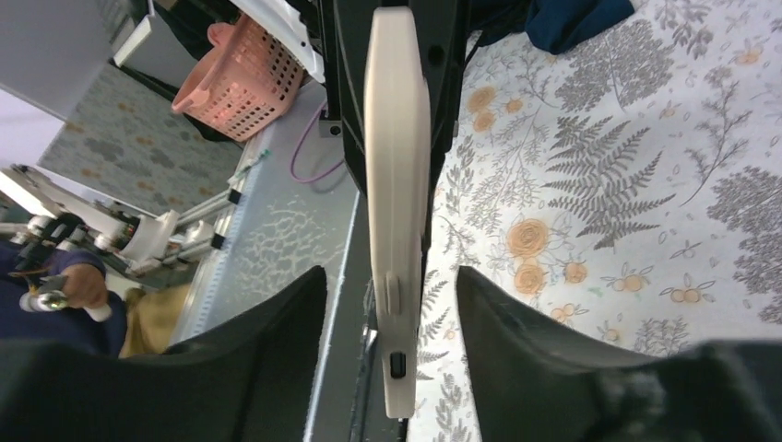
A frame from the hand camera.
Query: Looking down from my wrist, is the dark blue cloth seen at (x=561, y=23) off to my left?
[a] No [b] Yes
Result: [a]
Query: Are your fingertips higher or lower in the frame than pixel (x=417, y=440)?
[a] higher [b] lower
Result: [a]
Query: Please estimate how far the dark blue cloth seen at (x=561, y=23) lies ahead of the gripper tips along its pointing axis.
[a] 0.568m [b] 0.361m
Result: [b]
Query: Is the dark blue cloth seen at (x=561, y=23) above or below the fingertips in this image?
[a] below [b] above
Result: [b]
